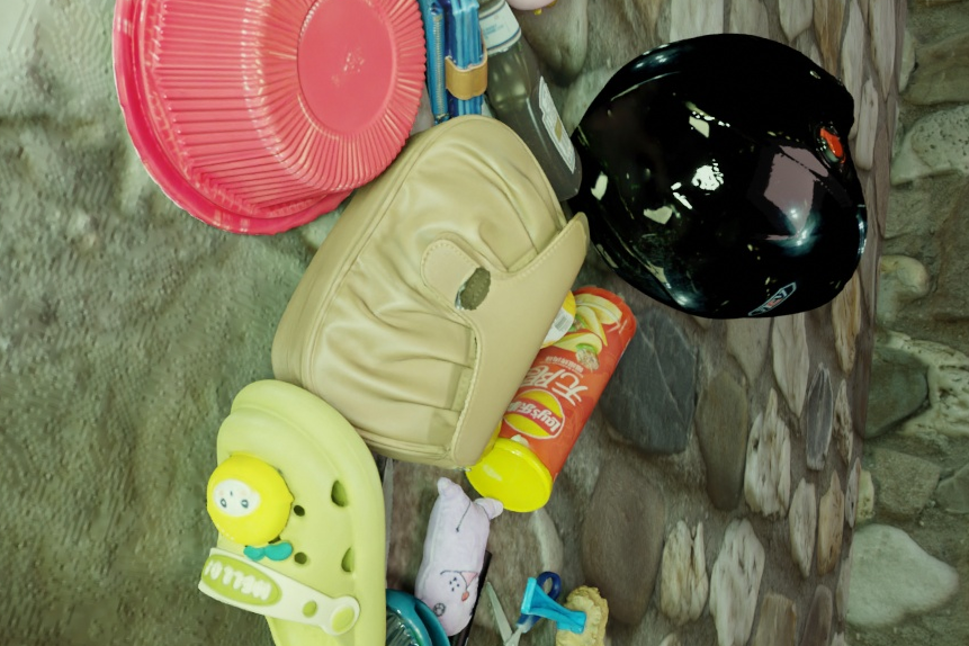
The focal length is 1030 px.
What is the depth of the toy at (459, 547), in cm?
74.1
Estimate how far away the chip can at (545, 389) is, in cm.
84.8
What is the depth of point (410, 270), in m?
0.56
